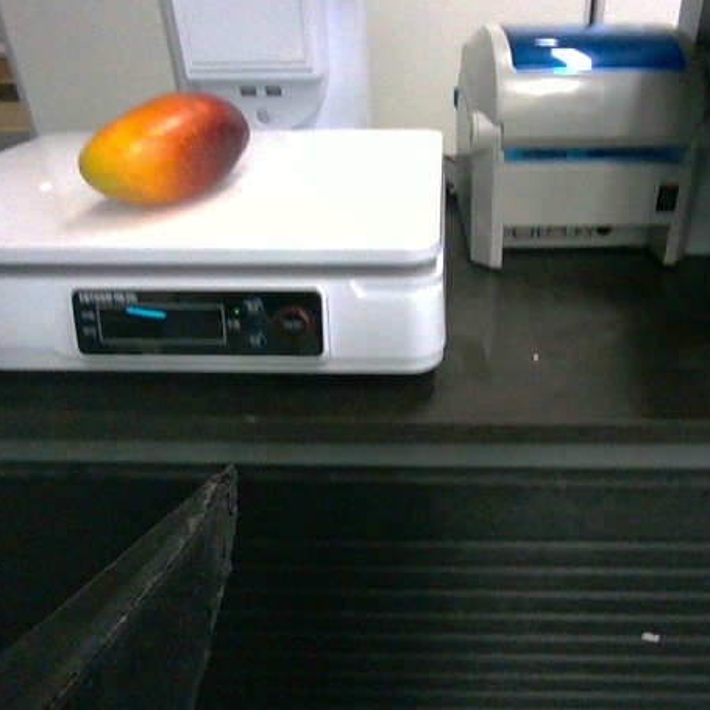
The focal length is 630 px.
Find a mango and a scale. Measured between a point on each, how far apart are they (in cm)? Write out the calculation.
Mango: pixel (175, 144), depth ~ 34.8 cm
Scale: pixel (303, 266), depth ~ 32.0 cm
Offset across the image ~ 10.4 cm
Depth offset = 34.8 - 32.0 = 2.8 cm
Distance = sqrt(offset across the image**2 + depth offset**2) = sqrt(10.4**2 + 2.8**2) = 10.8 cm
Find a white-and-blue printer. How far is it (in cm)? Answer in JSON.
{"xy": [581, 116], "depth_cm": 44.6}
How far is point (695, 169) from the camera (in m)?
0.473
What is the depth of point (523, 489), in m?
0.358
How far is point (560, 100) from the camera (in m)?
0.443
